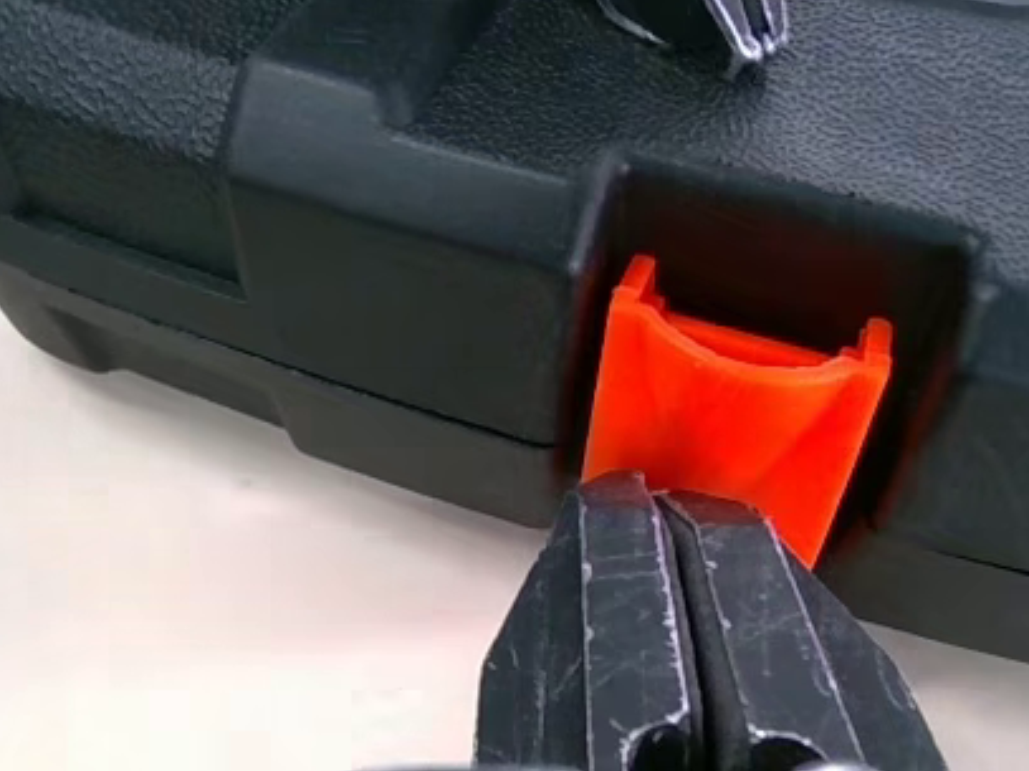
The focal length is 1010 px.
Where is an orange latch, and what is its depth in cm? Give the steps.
Location: (742, 418)
Opposite edges: (601, 349), (860, 449)
Apparent size = √((860 - 601)² + (449 - 349)²) = 278 px
Physical size ≈ 2.6 cm
Depth = focal length · physical size / apparent size = 1010 · 2.6 / 278 = 9.4 cm
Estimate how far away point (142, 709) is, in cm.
13.2
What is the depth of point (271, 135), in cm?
9.7
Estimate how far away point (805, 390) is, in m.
0.086
